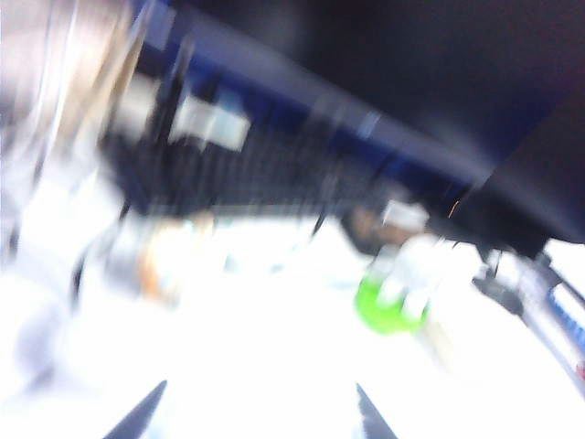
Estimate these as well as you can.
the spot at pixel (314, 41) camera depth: 50.8 cm
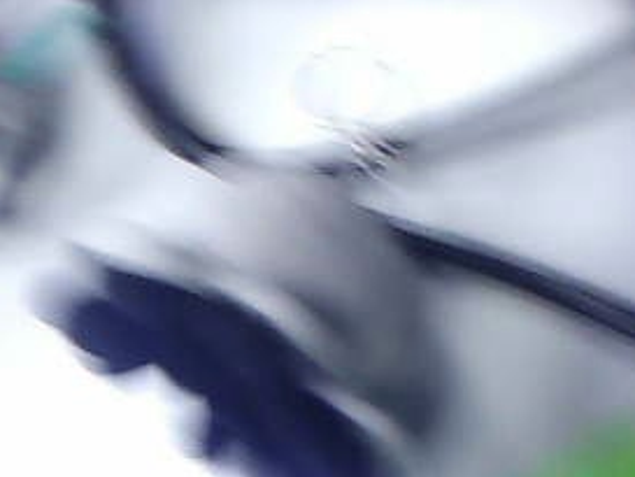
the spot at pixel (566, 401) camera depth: 22.5 cm
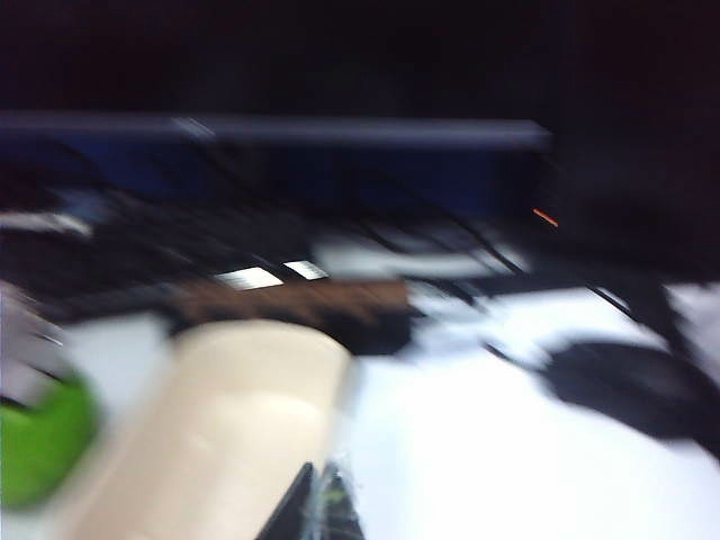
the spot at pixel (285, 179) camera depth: 57.8 cm
